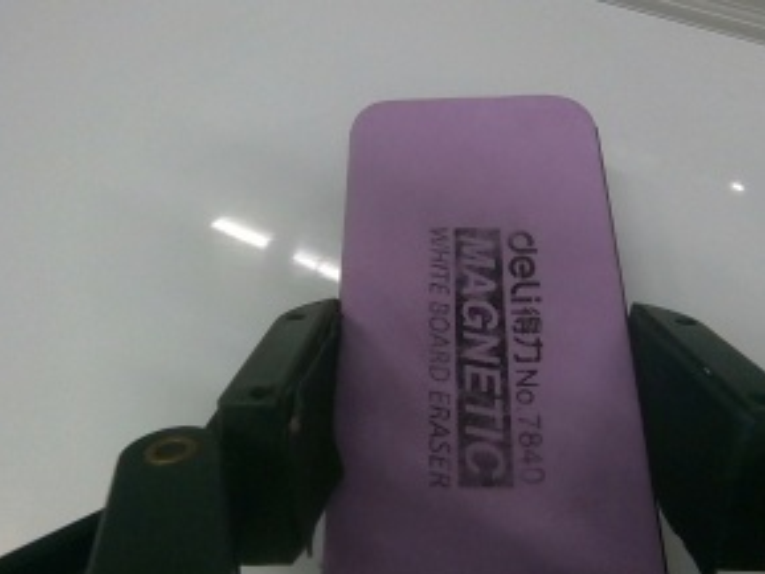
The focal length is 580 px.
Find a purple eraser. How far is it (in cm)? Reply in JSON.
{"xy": [493, 533], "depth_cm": 7.8}
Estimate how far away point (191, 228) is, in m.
0.144
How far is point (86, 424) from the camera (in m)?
0.125
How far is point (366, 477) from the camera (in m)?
0.082
